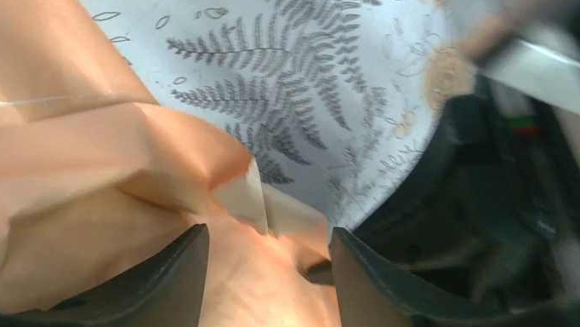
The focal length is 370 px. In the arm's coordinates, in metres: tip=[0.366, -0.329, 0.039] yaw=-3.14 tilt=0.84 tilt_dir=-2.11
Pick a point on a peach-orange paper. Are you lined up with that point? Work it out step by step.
Peach-orange paper: at (71, 173)
Where the gripper would land if lowered straight down: (263, 228)
Error right in the picture ≈ -0.069 m
Error up in the picture ≈ 0.027 m
Picture right, in the arm's axes = (cos(yaw), sin(yaw)) = (cos(-3.14), sin(-3.14)) = (-1.000, -0.002)
Picture up, in the arm's axes = (-sin(yaw), cos(yaw)) = (0.002, -1.000)
Move = error right × picture right + error up × picture up = -0.069 × (-1.000, -0.002) + 0.027 × (0.002, -1.000) = (0.069, -0.027) m
Target = tip + move = (0.366, -0.329) + (0.069, -0.027) = (0.435, -0.356) m
Length of the move = √(0.069² + (-0.027)²) = 0.074 m
Lined up (within 0.02 m)? 0.074 ≥ 0.02, so no
